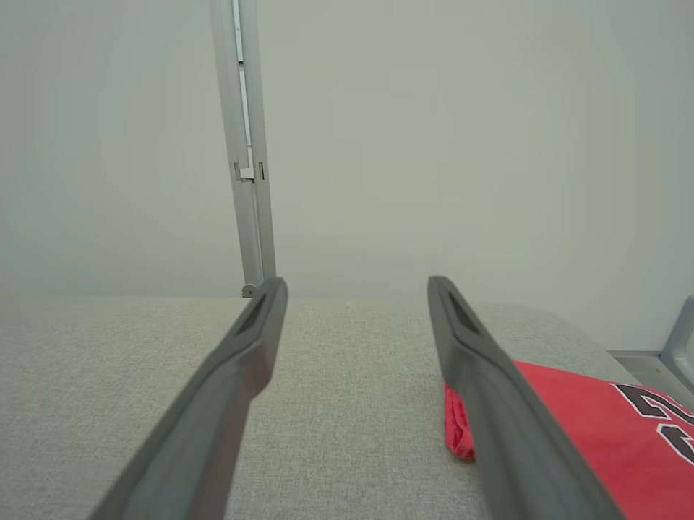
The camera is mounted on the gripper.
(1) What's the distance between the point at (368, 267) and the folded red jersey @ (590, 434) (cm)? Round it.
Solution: approx 57 centimetres
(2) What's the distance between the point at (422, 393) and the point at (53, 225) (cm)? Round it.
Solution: approx 86 centimetres
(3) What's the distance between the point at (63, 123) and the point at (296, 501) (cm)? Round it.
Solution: approx 81 centimetres
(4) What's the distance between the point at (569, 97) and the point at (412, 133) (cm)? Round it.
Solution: approx 29 centimetres
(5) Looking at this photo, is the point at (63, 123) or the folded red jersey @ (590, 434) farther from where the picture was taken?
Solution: I'd go with the point at (63, 123).
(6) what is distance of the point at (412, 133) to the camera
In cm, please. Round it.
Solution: 68 centimetres or so.
